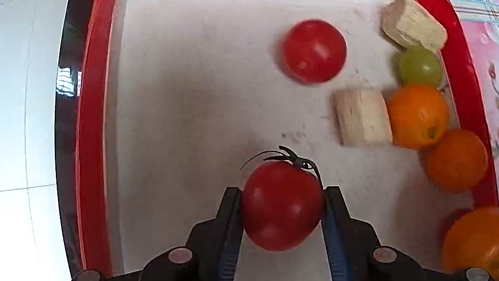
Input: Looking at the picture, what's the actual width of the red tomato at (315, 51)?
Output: 0.03 meters
